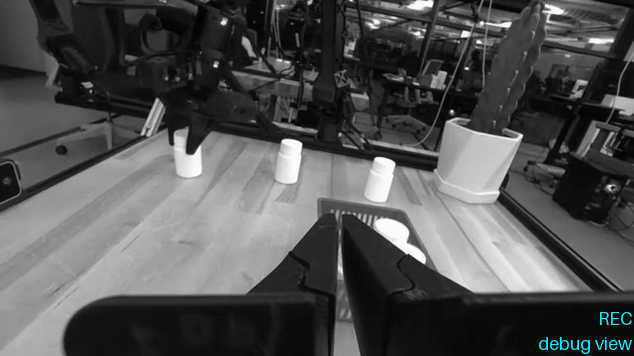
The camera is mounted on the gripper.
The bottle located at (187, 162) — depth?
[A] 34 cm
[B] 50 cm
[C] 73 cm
B
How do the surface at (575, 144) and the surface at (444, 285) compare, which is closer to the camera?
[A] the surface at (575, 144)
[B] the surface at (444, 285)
B
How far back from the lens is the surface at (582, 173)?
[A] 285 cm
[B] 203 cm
A
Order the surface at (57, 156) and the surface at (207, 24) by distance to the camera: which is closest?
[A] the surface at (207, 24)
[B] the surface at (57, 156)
A
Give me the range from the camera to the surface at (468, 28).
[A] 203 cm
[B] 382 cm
B
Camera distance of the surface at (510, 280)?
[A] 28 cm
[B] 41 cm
B
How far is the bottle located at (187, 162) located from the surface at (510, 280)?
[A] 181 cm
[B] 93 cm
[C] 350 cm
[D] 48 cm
D
